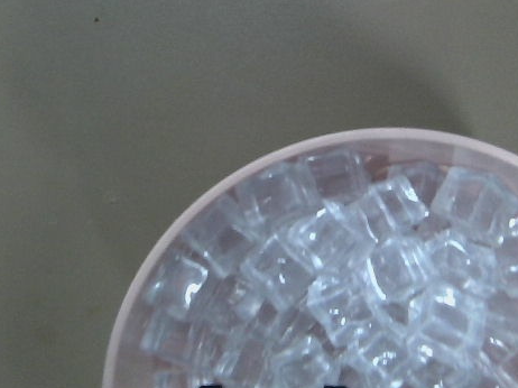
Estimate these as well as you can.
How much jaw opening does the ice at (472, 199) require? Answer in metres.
0.027 metres.
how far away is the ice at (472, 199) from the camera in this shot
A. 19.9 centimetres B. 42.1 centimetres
A
